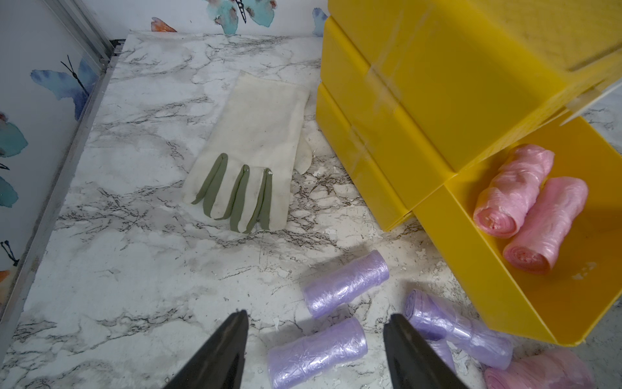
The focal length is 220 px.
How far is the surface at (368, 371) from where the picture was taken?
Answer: 242mm.
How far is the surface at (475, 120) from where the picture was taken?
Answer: 138mm.
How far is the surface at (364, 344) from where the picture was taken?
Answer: 226mm.
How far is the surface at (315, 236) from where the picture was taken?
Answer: 294mm.
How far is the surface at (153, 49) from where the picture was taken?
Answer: 406mm.
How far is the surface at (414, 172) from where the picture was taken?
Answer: 202mm.
